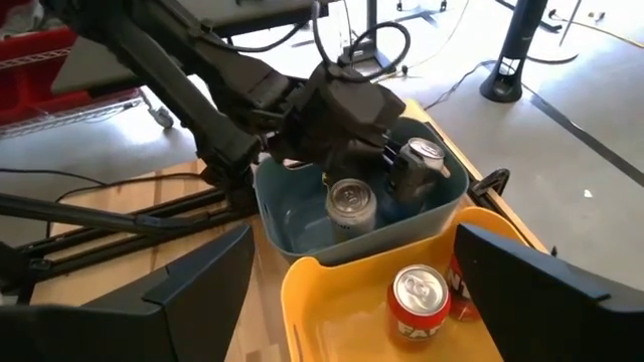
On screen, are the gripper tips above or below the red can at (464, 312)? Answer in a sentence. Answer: In the image, the gripper tips are above the red can at (464, 312).
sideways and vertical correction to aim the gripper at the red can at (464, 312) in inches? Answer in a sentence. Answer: That's 6.1 in to the right and 9.2 in down.
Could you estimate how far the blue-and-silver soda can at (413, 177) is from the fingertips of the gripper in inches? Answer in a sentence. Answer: I estimate 10.6 in.
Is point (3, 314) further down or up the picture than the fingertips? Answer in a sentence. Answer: Point (3, 314) is further down in the picture.
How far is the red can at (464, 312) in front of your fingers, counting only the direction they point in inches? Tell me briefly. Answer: 8.7 in ahead.
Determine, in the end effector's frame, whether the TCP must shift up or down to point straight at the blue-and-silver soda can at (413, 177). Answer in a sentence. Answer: In gripper coordinates, pointing straight at the blue-and-silver soda can at (413, 177) requires the gripper to move down.
